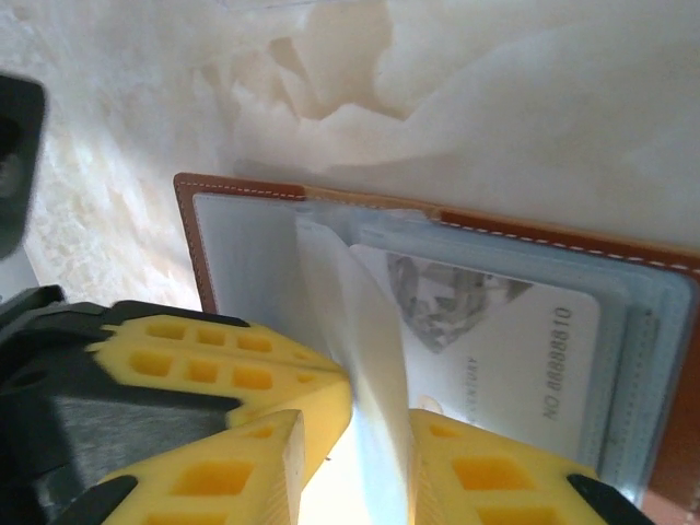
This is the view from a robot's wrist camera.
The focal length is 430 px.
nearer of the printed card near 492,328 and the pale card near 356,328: the printed card
